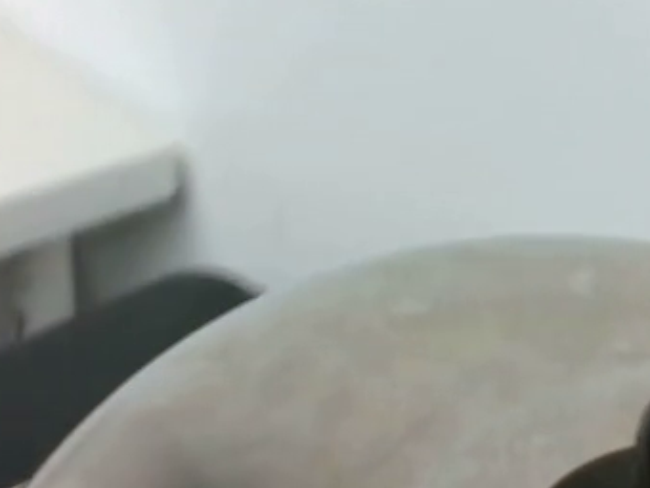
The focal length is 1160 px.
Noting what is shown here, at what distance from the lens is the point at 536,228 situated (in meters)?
0.529

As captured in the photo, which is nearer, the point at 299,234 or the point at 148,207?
the point at 299,234

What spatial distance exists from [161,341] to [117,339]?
22mm

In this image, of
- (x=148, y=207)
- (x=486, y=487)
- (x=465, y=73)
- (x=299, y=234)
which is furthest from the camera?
(x=148, y=207)

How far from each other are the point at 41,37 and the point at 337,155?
29.3 centimetres

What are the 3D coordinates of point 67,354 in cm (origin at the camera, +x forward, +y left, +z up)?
(57.0, 12.5, -5.4)

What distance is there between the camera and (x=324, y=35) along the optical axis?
1.962 feet

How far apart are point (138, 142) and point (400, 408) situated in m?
0.620

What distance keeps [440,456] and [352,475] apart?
12 mm

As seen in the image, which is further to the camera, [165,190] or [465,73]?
[165,190]

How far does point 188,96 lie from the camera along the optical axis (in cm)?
70.3

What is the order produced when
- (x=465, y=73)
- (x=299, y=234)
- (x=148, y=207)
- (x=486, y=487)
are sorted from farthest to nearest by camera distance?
(x=148, y=207) → (x=299, y=234) → (x=465, y=73) → (x=486, y=487)

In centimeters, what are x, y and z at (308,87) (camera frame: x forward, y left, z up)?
(61.9, 0.9, 8.3)

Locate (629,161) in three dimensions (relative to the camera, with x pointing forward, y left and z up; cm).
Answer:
(48.0, -12.7, 3.4)

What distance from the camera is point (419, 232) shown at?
23.11 inches

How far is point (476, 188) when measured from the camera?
0.549m

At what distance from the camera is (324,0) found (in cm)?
58.9

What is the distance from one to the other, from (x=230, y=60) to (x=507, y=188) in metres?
0.204

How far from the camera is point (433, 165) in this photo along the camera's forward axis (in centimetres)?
56.6

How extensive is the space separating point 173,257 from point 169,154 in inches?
2.77

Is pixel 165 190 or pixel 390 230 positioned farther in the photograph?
pixel 165 190

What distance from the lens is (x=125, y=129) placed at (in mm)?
769

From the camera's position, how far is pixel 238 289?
0.630m
